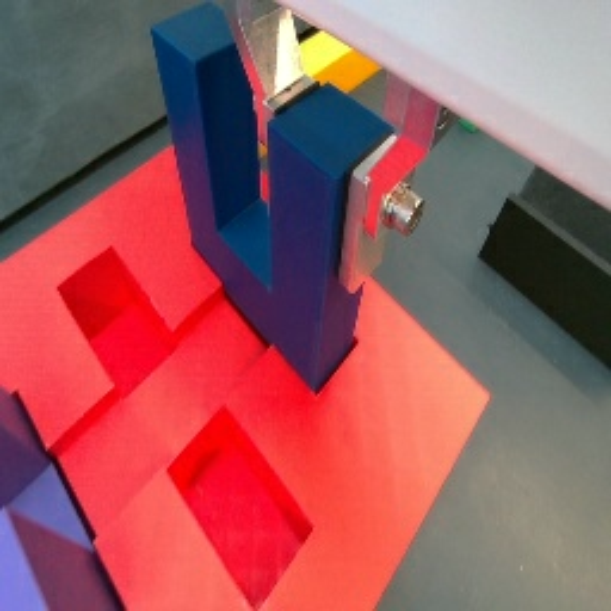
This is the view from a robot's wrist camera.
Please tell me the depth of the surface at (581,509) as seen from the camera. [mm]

From the viewpoint of this photo, the surface at (581,509) is 219 mm away.

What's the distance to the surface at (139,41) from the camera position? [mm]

Relative to the camera, the surface at (139,41) sits at a depth of 331 mm.

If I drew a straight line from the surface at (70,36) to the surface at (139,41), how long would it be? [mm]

A straight line from the surface at (70,36) to the surface at (139,41) would be 54 mm long.

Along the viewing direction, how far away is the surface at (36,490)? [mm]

The surface at (36,490) has a depth from the camera of 169 mm.

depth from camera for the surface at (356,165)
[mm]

The estimated depth of the surface at (356,165) from the camera is 116 mm.

